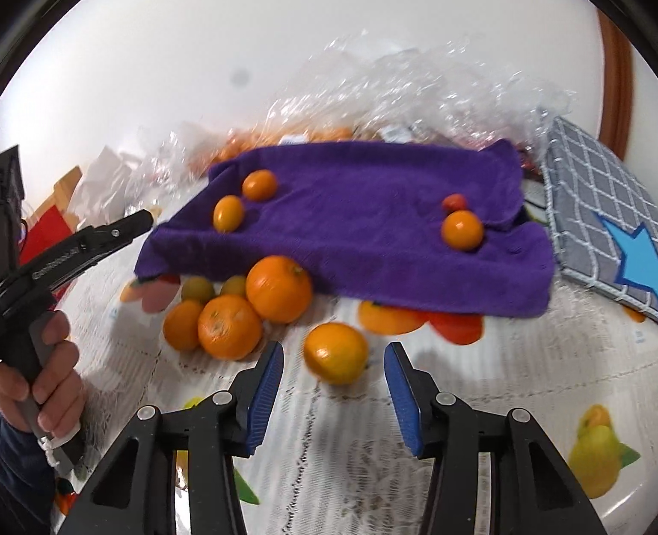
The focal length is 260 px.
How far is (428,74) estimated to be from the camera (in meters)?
0.292

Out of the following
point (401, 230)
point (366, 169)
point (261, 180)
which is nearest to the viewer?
point (401, 230)

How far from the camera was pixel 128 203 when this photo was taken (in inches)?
12.32

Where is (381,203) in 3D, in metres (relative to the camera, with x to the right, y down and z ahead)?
(0.051, -0.062, 0.247)

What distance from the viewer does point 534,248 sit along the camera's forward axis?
0.144m

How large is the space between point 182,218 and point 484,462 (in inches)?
12.40

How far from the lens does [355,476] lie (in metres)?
0.096

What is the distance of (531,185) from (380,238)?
251 mm

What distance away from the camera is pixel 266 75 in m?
0.389

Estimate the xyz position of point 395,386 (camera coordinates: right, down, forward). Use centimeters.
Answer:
(2.4, 4.4, 8.8)

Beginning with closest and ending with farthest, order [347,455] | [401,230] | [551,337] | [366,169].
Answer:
[347,455]
[551,337]
[401,230]
[366,169]

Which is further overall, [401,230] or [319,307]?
[401,230]

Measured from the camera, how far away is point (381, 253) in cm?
15.2

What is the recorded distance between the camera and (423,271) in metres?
0.147

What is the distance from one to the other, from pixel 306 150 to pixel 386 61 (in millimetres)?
220

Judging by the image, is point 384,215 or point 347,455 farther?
point 384,215

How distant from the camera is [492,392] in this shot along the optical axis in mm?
113

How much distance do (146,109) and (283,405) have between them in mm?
708

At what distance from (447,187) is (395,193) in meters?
0.063

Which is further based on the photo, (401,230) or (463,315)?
(401,230)

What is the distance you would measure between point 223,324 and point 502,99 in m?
0.378

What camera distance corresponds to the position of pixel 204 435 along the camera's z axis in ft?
0.172

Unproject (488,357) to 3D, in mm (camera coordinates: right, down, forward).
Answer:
(94, 52, 129)
